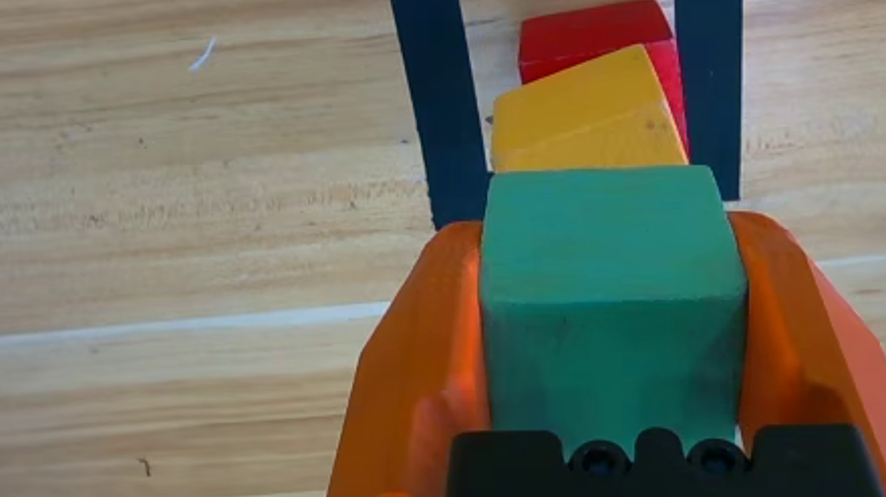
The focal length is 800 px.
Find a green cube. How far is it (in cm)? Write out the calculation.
Position in the image: (613, 276)
Edges: (484, 315), (744, 305)
Apparent size = sqrt((744 - 484)**2 + (315 - 305)**2) = 260 px
True size ~ 3.9 cm
Depth = focal length * true size / apparent size = 800 * 3.9 / 260 = 12.0 cm
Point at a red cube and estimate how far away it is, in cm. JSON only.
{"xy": [560, 41], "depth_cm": 20.9}
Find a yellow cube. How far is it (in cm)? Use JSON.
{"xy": [595, 115], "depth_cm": 16.7}
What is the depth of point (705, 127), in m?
0.250
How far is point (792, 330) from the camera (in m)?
0.107
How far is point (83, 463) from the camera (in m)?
0.318
